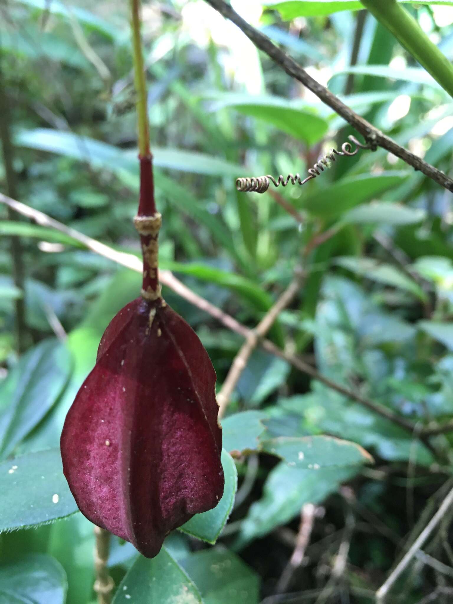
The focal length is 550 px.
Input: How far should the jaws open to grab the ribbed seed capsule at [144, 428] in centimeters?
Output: 3.7 cm
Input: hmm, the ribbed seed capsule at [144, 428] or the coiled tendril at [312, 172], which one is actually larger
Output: The ribbed seed capsule
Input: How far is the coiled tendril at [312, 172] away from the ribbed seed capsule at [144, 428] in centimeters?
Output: 7.2 cm
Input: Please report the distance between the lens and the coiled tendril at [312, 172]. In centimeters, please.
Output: 13.3 cm
